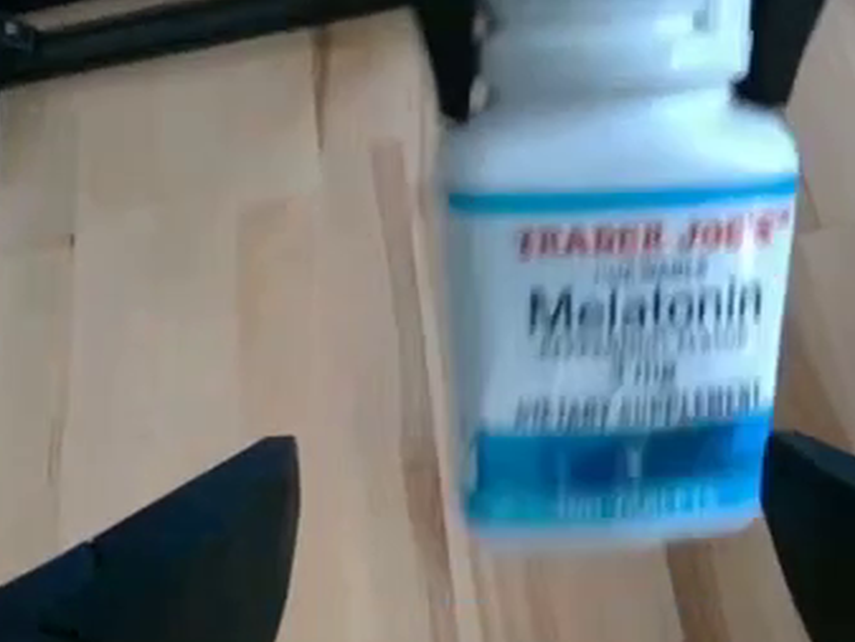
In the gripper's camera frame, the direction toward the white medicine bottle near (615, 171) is up.
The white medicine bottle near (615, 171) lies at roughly 3.8 inches from the camera.
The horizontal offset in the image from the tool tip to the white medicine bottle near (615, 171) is 0.3 inches right.
